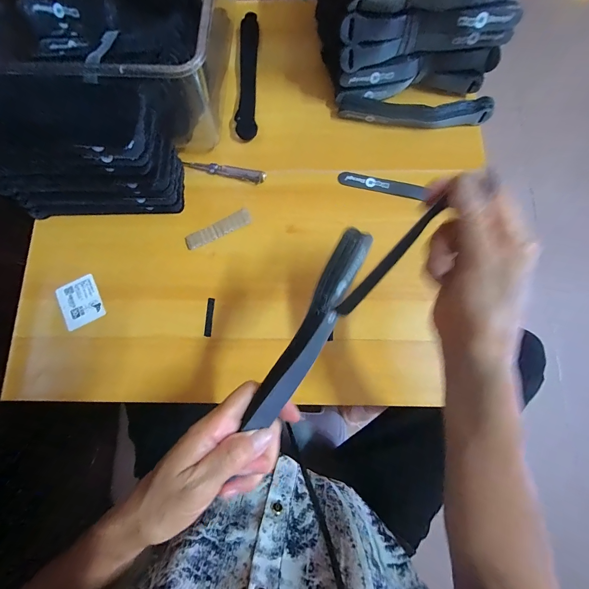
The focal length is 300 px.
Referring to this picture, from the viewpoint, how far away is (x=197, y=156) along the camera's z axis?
0.409 metres

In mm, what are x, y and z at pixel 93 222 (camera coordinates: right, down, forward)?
(-264, -94, 399)

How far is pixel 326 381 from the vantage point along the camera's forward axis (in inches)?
14.11

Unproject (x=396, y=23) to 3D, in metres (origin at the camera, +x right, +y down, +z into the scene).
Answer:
(0.117, -0.311, 0.349)

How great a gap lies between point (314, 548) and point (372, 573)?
53 millimetres

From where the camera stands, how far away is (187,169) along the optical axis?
412 millimetres

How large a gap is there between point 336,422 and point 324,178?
0.469 meters

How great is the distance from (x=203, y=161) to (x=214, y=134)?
3.8 centimetres

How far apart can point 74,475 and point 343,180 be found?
573 millimetres

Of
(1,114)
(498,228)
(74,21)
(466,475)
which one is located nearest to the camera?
(498,228)

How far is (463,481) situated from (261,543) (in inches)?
6.93

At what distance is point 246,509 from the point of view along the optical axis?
0.968ft

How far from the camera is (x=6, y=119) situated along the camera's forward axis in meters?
0.315

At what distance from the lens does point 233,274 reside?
38.4 cm

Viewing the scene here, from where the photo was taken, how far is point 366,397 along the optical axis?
0.354m

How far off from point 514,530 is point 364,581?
0.119 meters

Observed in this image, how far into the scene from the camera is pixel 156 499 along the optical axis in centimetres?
19.4

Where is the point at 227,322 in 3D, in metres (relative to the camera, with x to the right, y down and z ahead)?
(-0.082, 0.035, 0.374)

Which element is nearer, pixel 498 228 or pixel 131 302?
pixel 498 228

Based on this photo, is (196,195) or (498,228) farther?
(196,195)

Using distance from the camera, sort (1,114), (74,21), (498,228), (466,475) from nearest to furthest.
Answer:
1. (498,228)
2. (466,475)
3. (1,114)
4. (74,21)

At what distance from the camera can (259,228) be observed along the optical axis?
39.5 centimetres

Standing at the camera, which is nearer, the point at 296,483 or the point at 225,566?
the point at 225,566
